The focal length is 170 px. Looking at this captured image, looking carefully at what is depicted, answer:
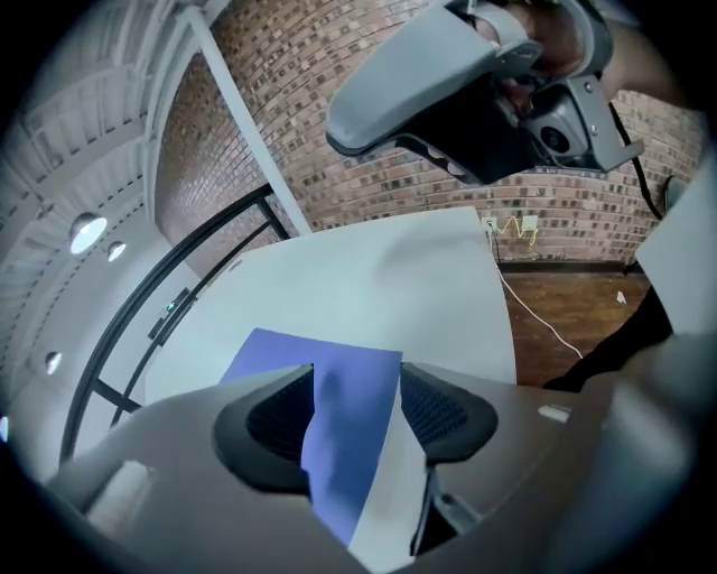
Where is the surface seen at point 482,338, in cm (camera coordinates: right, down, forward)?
(10.1, 4.5, 11.5)

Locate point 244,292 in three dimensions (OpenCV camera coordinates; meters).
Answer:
(-0.262, 0.021, 0.349)

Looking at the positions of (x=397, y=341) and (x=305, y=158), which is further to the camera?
(x=305, y=158)

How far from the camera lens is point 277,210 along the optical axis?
1.24m

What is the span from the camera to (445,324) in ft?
0.45

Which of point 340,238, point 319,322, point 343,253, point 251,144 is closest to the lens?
point 319,322

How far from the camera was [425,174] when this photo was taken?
72.9cm

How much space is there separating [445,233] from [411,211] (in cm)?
78.3

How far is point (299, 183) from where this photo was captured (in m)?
1.00

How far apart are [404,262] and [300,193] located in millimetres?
1136

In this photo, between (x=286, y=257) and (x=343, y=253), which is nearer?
(x=343, y=253)

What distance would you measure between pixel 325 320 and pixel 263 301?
16.0 centimetres

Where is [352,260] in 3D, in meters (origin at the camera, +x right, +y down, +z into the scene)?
(-0.008, -0.036, 0.263)

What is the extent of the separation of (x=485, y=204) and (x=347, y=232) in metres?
0.83

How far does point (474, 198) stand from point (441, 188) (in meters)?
0.18

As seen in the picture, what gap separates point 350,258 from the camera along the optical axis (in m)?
0.27

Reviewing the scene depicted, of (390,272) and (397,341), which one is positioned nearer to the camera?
(397,341)

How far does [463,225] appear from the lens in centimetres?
21.8

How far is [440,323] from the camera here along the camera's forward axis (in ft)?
0.46

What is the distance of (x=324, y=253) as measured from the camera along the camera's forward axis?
315 mm

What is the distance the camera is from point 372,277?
8.62 inches

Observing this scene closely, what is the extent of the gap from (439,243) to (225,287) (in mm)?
561

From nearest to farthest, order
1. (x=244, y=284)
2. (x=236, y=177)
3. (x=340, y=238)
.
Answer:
(x=340, y=238) < (x=244, y=284) < (x=236, y=177)
